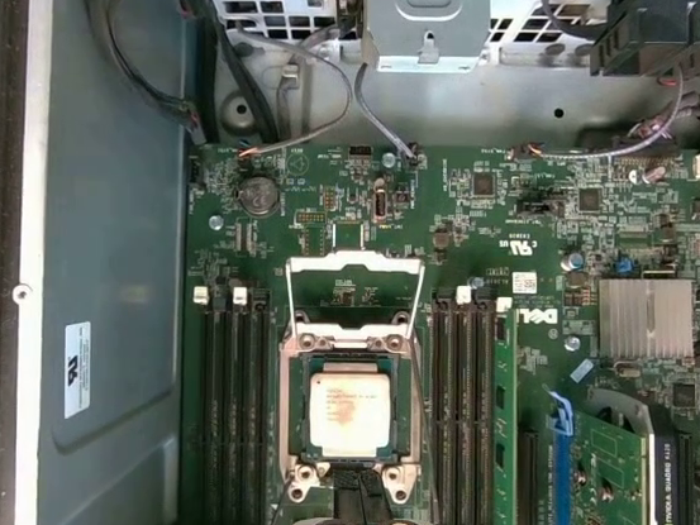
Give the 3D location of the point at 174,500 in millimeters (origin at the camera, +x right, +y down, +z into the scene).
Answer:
(-95, 129, 261)

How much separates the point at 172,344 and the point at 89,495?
0.095 meters

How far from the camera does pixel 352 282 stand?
27.3 cm

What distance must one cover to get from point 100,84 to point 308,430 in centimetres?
18.7

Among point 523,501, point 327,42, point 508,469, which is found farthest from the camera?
point 327,42

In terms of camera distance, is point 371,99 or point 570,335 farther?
point 371,99

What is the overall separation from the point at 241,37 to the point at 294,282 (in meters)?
0.143

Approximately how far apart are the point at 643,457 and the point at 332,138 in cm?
21.7

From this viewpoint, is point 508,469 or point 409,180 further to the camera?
point 409,180

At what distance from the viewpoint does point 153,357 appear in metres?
0.231

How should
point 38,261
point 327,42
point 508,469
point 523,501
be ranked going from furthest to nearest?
point 327,42 > point 523,501 > point 508,469 > point 38,261

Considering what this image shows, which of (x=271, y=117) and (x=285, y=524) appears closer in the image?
(x=285, y=524)

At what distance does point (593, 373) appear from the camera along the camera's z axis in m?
0.273

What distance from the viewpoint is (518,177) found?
0.280 metres

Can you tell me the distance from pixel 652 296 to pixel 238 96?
0.834 ft

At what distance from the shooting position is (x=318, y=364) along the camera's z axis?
26.4 cm

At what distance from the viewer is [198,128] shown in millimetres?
259

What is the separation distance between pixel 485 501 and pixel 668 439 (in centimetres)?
10.0

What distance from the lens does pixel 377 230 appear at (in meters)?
0.276

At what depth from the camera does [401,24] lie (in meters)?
0.199

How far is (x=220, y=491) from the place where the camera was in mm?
262

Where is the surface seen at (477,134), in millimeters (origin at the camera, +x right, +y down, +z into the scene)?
(74, -74, 296)

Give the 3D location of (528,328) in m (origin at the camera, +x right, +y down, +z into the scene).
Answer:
(0.097, 0.036, 0.274)
